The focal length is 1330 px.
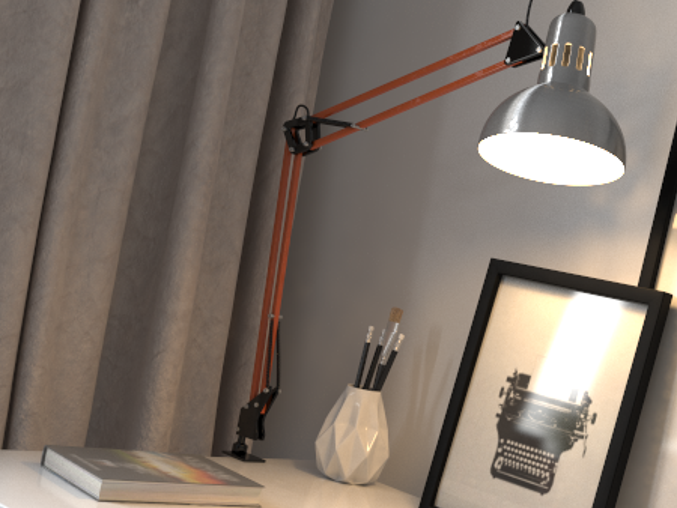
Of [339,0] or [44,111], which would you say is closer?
[44,111]

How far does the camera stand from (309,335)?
2037 millimetres

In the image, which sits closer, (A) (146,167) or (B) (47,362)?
(B) (47,362)

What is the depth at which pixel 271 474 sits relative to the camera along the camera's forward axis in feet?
5.73

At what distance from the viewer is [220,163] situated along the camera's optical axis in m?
1.93

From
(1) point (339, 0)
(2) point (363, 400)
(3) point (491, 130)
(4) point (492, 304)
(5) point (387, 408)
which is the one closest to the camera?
(3) point (491, 130)

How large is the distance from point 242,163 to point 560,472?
686mm

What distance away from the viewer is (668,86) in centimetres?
163

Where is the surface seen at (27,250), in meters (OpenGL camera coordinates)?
(-0.39, 0.01, -1.72)

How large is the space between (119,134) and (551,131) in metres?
0.66

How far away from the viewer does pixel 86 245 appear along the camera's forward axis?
179 cm

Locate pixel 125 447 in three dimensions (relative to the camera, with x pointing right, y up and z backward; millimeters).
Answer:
(-292, -266, -1856)

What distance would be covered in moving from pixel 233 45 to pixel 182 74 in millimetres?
103

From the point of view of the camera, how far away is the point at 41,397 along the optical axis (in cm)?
175

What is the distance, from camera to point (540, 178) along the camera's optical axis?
1555 millimetres

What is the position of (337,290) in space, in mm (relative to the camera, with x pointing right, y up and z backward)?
(-1, -55, -2005)

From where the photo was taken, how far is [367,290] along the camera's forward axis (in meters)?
1.96

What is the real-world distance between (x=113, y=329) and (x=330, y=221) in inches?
14.5

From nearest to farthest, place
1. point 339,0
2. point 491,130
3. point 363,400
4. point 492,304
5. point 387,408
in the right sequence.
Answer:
1. point 491,130
2. point 492,304
3. point 363,400
4. point 387,408
5. point 339,0

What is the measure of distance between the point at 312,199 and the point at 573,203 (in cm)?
50

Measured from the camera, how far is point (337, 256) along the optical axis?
6.61ft

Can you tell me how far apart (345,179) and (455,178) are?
0.22 metres

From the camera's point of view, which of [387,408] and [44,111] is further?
[387,408]
